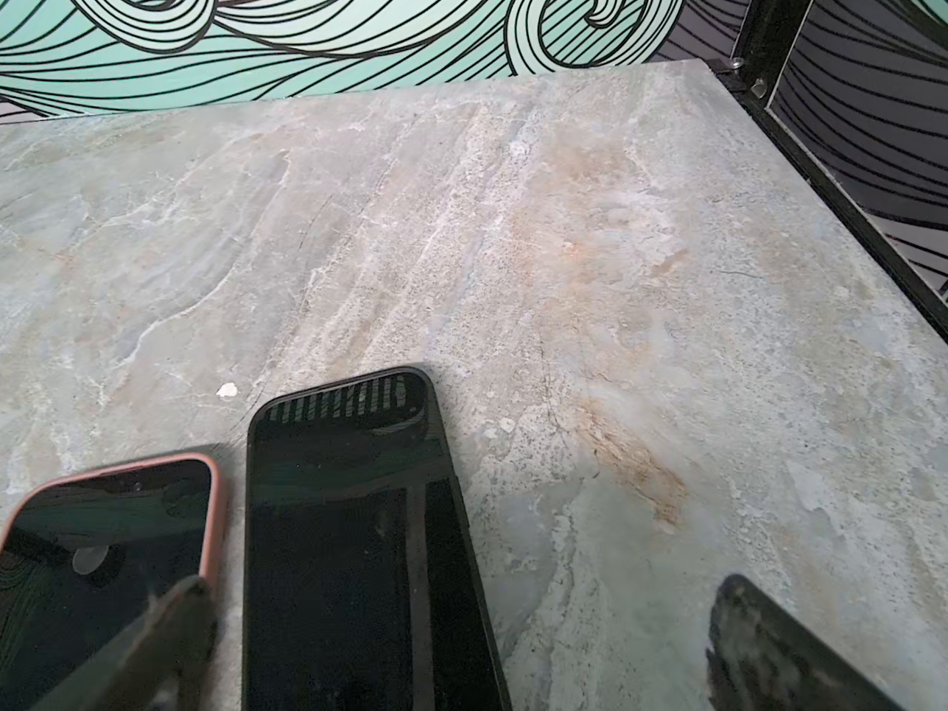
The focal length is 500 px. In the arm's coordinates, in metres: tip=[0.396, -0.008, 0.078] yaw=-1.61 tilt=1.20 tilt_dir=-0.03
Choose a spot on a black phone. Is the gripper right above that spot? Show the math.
Black phone: pixel (372, 666)
Where the gripper would land: (458, 667)
Gap right in the picture ≈ -0.025 m
Gap up in the picture ≈ 0.001 m
Picture right, in the arm's axes = (cos(yaw), sin(yaw)) = (cos(-1.61), sin(-1.61)) = (-0.039, -0.999)
Picture up, in the arm's axes = (-sin(yaw), cos(yaw)) = (0.999, -0.039)
Move = gap right · picture right + gap up · picture up = -0.025 · (-0.039, -0.999) + 0.001 · (0.999, -0.039) = (0.002, 0.025) m
Target = tip + move = (0.396, -0.008) + (0.002, 0.025) = (0.398, 0.017) m
Length of the move = √(0.002² + 0.025²) = 0.025 m
Lined up (within 0.02 m)? 0.025 ≥ 0.02, so no
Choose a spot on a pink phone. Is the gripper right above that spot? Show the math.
Pink phone: pixel (116, 531)
Where the gripper would land: (458, 667)
Gap right in the picture ≈ -0.118 m
Gap up in the picture ≈ 0.038 m
Picture right, in the arm's axes = (cos(yaw), sin(yaw)) = (cos(-1.61), sin(-1.61)) = (-0.039, -0.999)
Picture up, in the arm's axes = (-sin(yaw), cos(yaw)) = (0.999, -0.039)
Move = gap right · picture right + gap up · picture up = -0.118 · (-0.039, -0.999) + 0.038 · (0.999, -0.039) = (0.043, 0.116) m
Target = tip + move = (0.396, -0.008) + (0.043, 0.116) = (0.439, 0.108) m
Length of the move = √(0.043² + 0.116²) = 0.124 m
Lined up (within 0.02 m)? 0.124 ≥ 0.02, so no
